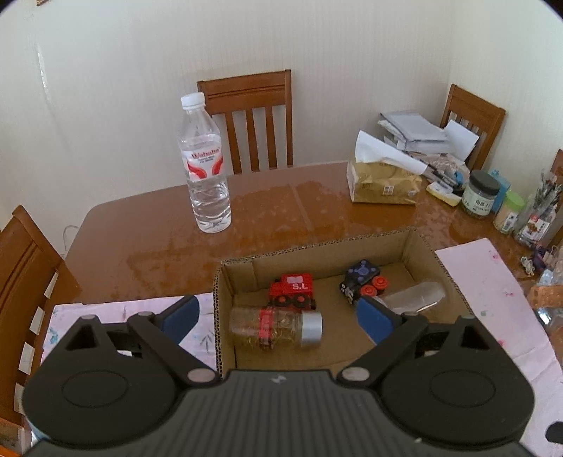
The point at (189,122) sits 12.2 in from the camera.
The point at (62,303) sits 12.4 in from the camera.
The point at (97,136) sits 37.2 in from the camera.
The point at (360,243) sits 11.9 in from the camera.
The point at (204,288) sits 13.5 in from the camera.
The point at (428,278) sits 11.2 in from the camera.
